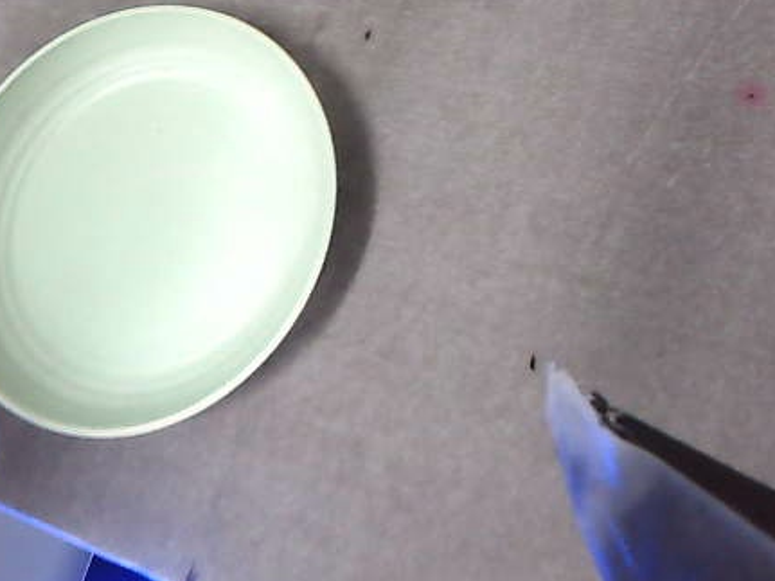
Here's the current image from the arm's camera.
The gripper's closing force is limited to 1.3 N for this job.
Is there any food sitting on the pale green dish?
No, it's empty.
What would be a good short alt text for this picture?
Pale green plate on a grey surface
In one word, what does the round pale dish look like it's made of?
Plastic
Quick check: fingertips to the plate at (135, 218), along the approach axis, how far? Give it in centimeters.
24.2
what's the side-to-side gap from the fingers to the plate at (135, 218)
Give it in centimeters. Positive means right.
-6.6
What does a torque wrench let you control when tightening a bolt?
How much torque is applied
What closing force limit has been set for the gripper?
1.3 N
